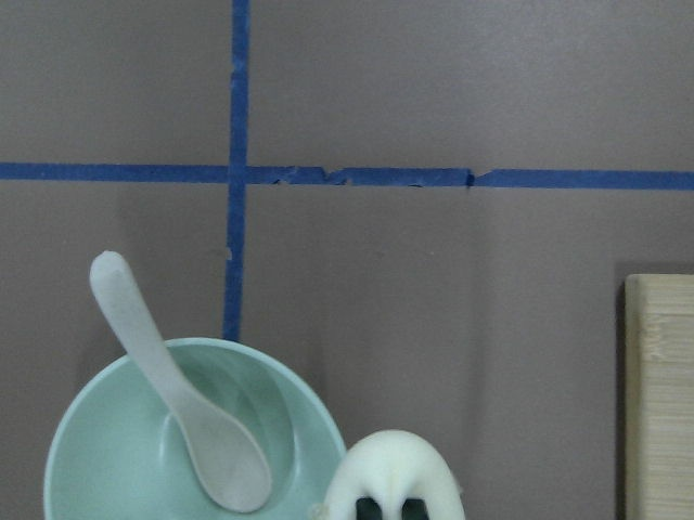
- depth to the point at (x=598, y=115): 26.4 cm
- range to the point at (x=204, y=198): 27.9 cm
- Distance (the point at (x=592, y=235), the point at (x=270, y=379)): 18.0 cm
